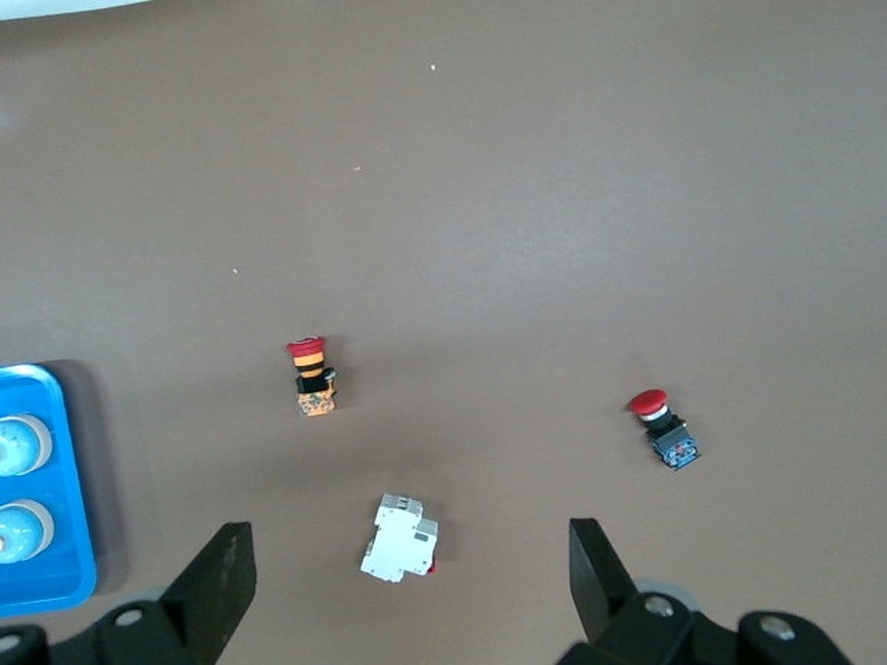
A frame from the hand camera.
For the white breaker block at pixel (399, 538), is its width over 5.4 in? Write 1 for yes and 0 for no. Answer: 0
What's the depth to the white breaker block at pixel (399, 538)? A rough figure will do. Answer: The white breaker block at pixel (399, 538) sits about 55 cm away.
